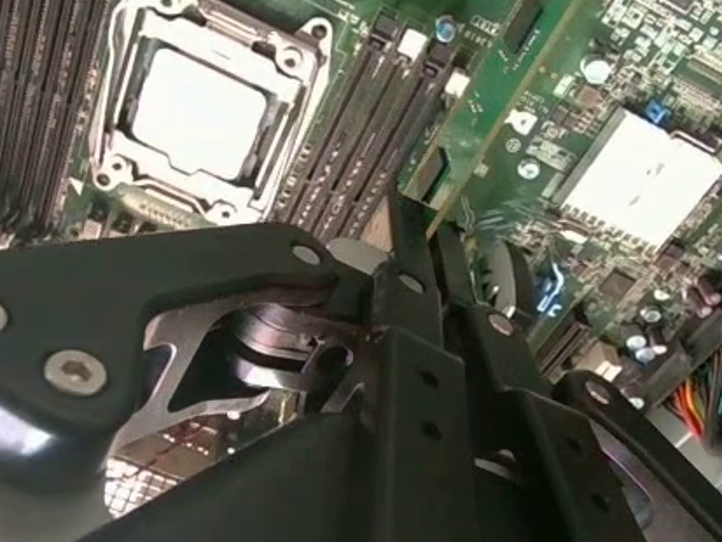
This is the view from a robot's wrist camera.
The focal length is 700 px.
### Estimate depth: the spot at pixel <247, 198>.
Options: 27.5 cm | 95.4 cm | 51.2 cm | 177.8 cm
27.5 cm

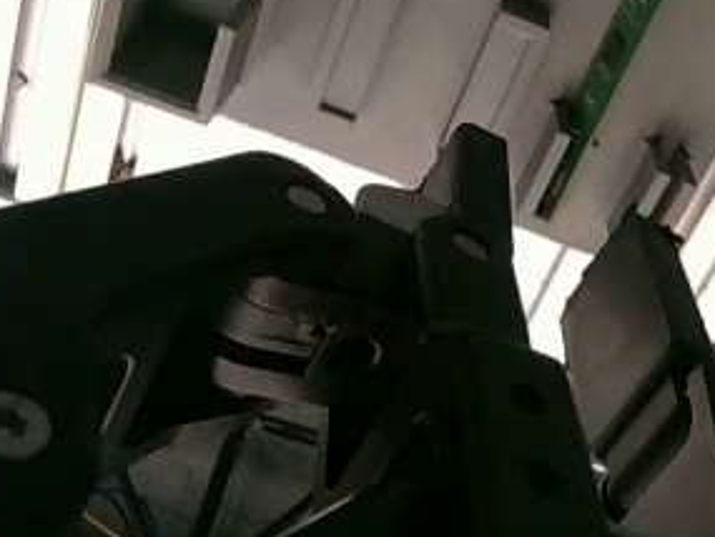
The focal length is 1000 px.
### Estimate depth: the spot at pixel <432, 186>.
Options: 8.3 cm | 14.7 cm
14.7 cm

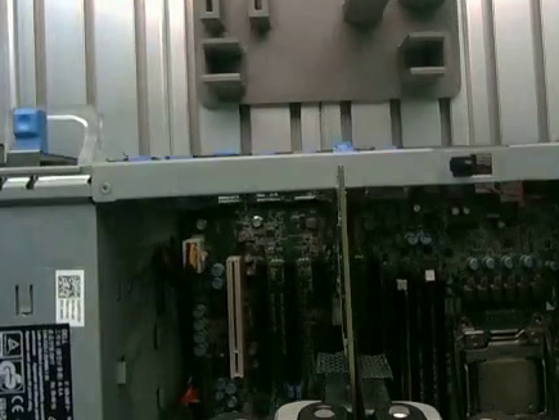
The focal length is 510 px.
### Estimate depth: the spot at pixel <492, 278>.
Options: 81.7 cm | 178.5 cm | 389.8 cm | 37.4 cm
37.4 cm

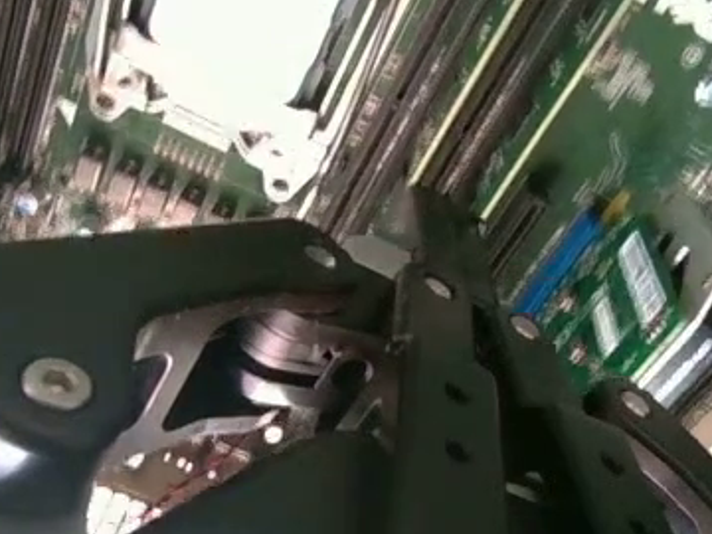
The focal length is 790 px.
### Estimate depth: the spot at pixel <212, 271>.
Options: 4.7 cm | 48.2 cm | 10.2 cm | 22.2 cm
10.2 cm

